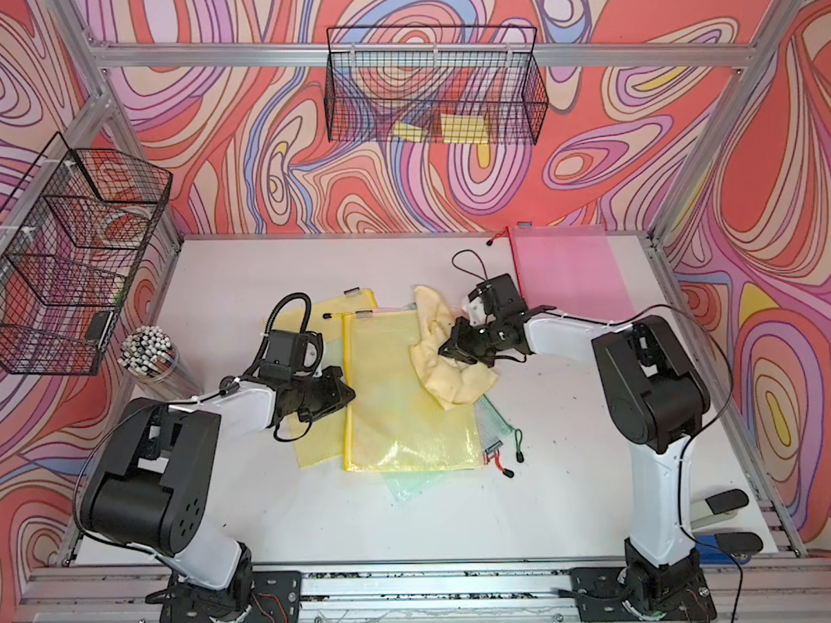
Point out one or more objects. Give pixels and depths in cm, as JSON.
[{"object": "yellow sticky notes", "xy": [457, 131], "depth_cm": 84.5}]
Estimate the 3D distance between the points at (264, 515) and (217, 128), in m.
0.749
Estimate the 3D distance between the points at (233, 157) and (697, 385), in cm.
95.1
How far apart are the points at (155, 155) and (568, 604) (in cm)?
112.6
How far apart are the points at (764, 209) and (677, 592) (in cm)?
66.1
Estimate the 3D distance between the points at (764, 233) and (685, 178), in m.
0.259
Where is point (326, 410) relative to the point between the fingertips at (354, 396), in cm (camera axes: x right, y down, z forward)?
-4.0, 0.3, -9.2
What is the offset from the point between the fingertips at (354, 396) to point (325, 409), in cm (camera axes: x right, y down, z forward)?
-4.1, 0.1, -9.4
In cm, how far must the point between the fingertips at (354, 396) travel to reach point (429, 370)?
15.1
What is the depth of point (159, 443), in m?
0.514
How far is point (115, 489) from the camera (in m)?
0.461
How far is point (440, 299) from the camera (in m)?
1.078
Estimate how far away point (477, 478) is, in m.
0.867
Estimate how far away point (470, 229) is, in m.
1.266
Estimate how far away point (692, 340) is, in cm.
107.0
